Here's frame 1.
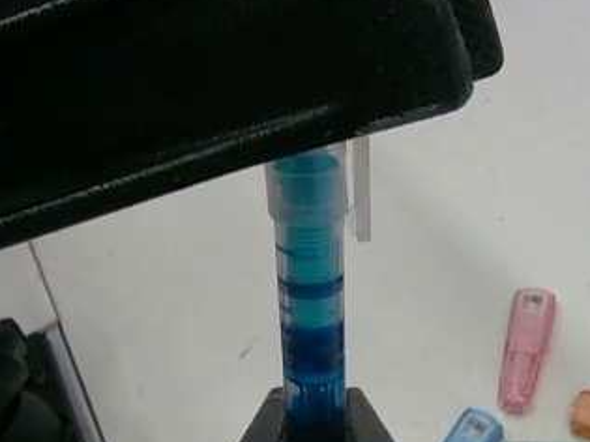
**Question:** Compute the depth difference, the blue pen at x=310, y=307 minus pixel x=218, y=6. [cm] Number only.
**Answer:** 2.1

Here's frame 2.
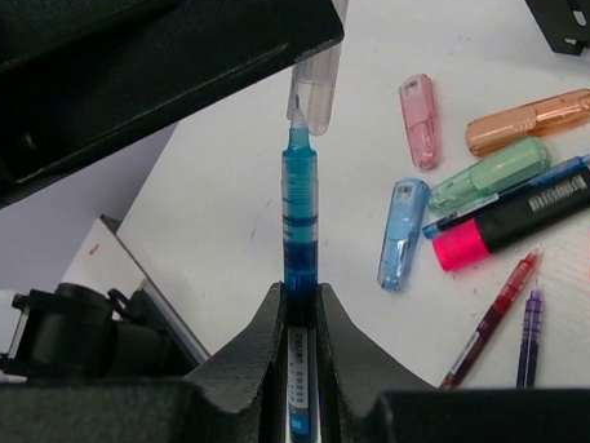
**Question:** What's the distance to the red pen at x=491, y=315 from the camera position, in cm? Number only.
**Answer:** 30.5

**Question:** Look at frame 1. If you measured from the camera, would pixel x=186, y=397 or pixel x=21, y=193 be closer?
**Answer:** pixel x=21, y=193

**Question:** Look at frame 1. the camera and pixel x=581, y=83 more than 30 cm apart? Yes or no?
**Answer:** Yes.

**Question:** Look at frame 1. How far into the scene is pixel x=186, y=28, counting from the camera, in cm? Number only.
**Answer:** 8.5

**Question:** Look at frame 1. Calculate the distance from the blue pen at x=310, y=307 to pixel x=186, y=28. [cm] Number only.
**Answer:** 4.1

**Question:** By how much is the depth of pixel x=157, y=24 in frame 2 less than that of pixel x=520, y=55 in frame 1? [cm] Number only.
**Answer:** 52.6

